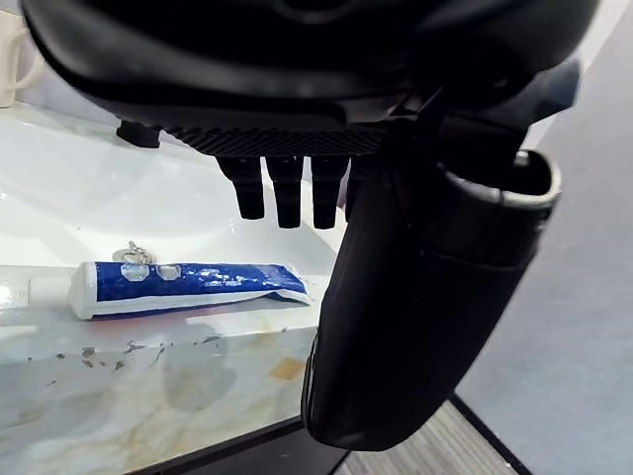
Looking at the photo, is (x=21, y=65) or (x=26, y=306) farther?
(x=21, y=65)

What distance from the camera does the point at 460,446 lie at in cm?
129.0

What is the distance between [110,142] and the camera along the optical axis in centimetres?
46.4

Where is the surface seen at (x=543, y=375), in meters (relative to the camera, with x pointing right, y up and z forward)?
(0.963, -0.570, 1.356)

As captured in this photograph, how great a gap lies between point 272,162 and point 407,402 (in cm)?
9.5

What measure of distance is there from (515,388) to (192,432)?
162.0cm

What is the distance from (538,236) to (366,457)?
1255 millimetres

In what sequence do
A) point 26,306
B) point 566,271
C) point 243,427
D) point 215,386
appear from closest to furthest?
point 26,306 → point 215,386 → point 243,427 → point 566,271

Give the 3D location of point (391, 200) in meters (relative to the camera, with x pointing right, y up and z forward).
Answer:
(0.012, 0.009, 0.057)

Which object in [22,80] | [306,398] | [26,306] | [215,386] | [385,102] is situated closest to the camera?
[385,102]

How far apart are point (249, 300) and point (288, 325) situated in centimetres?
3.9

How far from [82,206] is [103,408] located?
14.81 inches

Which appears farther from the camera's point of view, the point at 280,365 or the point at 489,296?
the point at 280,365

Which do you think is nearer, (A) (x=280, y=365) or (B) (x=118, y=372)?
(B) (x=118, y=372)

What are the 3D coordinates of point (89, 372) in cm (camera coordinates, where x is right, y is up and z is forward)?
(-14.3, -7.4, 17.9)

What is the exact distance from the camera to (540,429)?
1352mm

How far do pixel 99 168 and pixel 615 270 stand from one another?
168.0 cm

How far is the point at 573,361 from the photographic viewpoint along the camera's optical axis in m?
1.282

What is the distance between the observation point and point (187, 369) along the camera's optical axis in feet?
0.721

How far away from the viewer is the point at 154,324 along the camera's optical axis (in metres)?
0.202

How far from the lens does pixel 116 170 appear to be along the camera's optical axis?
0.474m

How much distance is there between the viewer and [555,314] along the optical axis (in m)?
1.335

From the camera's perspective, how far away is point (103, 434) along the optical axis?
0.691 feet
